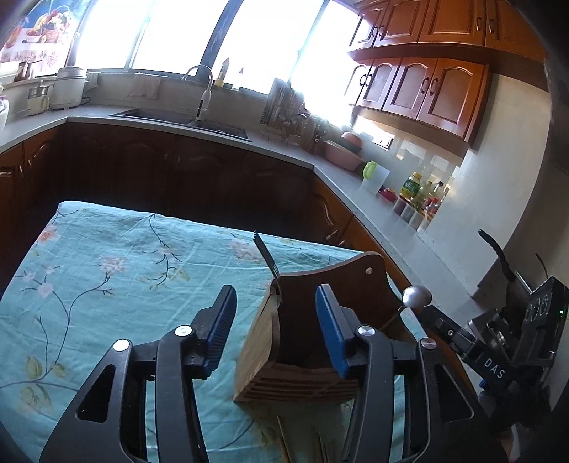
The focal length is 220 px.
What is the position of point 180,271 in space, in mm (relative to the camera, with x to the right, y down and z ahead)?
(-142, 58, 308)

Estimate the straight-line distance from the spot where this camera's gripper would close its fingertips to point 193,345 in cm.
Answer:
6.6

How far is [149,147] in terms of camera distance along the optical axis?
33.95 inches

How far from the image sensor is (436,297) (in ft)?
1.34

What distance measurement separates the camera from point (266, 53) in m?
1.19

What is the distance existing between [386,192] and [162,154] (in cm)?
123.4

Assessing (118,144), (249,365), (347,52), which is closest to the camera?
(249,365)

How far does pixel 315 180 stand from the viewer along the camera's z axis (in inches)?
41.08

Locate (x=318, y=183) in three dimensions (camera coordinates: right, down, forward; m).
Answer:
(0.213, -0.241, 1.024)

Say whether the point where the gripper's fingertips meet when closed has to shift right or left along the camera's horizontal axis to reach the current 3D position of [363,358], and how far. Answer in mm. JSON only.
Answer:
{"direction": "right", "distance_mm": 33}

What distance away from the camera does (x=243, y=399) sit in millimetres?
178

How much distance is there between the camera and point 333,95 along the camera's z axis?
146.6cm

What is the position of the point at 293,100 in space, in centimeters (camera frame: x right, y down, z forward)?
(12.1, -82.6, 119.3)

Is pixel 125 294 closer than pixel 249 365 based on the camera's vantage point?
No

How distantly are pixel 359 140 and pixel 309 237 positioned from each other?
0.96m

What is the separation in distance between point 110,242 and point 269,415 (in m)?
0.34

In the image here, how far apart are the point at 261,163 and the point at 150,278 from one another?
0.87 m

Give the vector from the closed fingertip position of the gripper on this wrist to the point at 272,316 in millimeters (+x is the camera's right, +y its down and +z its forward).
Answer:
(0, 21, 11)

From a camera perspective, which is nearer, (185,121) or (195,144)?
(195,144)

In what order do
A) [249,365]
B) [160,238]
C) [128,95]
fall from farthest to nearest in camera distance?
[128,95] > [160,238] > [249,365]

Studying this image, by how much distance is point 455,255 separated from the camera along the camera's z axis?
612 millimetres

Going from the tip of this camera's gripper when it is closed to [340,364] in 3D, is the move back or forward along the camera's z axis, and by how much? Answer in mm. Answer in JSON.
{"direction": "back", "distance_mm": 60}

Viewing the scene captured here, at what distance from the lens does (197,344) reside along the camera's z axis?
7.3 cm

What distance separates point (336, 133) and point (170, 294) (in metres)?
1.56

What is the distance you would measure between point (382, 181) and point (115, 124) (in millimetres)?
1431

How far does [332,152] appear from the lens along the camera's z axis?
55.08 inches

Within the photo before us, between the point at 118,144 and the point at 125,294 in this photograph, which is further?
the point at 118,144
